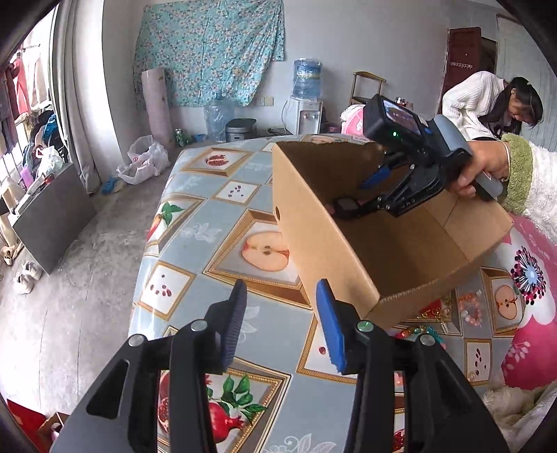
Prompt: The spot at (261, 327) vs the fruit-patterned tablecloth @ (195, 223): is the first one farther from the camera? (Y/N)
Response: N

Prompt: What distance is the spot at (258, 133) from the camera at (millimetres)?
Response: I'd estimate 1819 mm.

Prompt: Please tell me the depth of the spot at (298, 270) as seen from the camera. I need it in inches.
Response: That's 9.6 in.

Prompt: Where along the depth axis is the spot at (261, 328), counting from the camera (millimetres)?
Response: Roughly 199 mm.

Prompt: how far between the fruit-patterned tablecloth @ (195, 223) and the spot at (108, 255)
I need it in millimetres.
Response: They're about 889 mm apart.

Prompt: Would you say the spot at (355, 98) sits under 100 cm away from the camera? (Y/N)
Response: N

